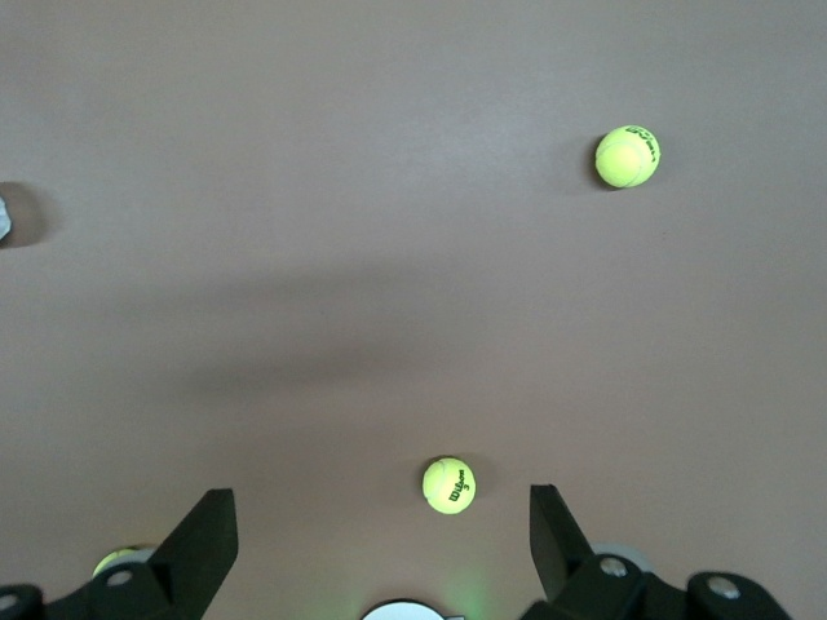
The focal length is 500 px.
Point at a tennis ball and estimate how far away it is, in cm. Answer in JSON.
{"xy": [627, 158], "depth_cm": 52.8}
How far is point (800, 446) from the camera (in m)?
0.672
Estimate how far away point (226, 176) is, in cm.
58.5
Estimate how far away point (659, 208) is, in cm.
59.8
